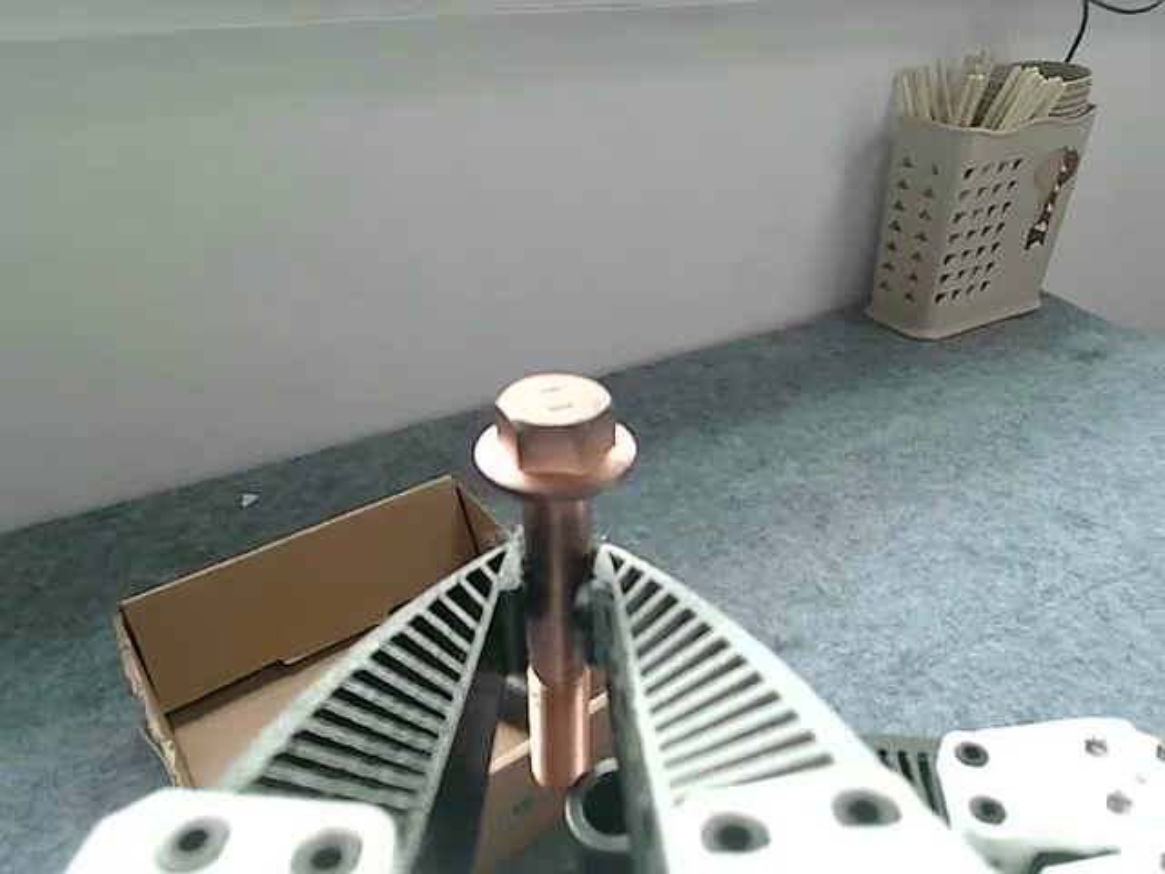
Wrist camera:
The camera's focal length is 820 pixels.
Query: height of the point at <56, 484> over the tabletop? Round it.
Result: about 2 cm
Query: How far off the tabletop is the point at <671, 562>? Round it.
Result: about 0 cm
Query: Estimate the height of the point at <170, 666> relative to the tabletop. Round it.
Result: about 3 cm
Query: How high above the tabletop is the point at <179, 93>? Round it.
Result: about 21 cm
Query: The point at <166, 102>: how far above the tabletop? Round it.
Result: about 21 cm
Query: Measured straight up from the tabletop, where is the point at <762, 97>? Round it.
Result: about 18 cm
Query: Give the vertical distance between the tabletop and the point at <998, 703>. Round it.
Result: about 0 cm
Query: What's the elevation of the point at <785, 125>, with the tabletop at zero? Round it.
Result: about 16 cm
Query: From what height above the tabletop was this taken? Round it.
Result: about 29 cm
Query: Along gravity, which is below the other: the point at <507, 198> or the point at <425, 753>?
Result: the point at <507, 198>
